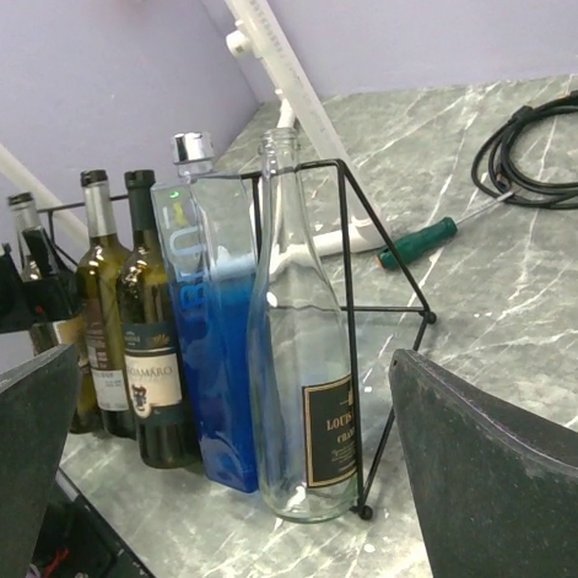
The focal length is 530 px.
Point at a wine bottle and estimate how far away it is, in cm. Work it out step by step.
Position in the image: (103, 258)
Edge pixels: (99, 169), (108, 432)
Apparent span = √((108 - 99)² + (432 - 169)²) = 263 px
Actual span ≈ 28.5 cm
Depth = focal length · actual span / apparent span = 530 · 28.5 / 263 = 57.4 cm
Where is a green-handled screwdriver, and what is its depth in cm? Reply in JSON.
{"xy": [414, 244], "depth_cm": 56.1}
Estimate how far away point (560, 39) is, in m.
0.601
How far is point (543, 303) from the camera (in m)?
0.465
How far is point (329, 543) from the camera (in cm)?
43.9
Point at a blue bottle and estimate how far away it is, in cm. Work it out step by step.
Position in the image: (201, 205)
Edge pixels: (189, 132), (253, 490)
Apparent span = √((253 - 189)² + (490 - 132)²) = 364 px
Actual span ≈ 31.0 cm
Depth = focal length · actual span / apparent span = 530 · 31.0 / 364 = 45.1 cm
